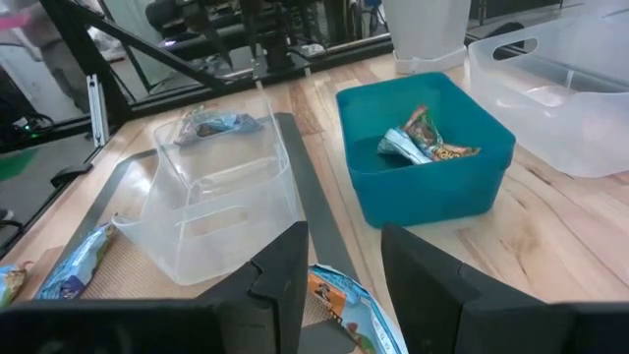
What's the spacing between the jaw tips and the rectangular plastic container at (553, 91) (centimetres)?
42.2 centimetres
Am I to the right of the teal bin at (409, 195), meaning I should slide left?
no
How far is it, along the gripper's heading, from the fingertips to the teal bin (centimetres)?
13.5 centimetres
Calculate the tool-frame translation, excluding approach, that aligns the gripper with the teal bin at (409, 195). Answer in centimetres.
right 6.2 centimetres and down 4.5 centimetres
